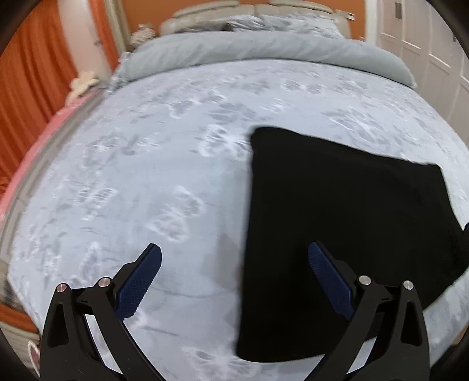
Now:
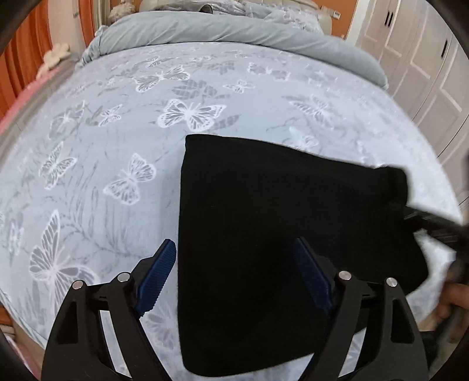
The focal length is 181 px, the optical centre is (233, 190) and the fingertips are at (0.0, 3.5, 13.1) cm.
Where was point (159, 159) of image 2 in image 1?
[205, 192]
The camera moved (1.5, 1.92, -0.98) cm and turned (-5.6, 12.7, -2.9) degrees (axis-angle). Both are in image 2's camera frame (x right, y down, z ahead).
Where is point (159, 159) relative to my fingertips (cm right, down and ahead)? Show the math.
Match in image 1: (205, 192)
Lens distortion: too large to triangulate
Depth: about 23.0 cm
Right of the camera: about -10.1 cm
Down from the camera: about -4.2 cm
Offset = (right, down, depth) - fingertips = (-10.1, -4.2, 23.0) - (0.0, 3.5, 13.1) = (-10.1, -7.7, 9.9) cm
Between the fingers? no
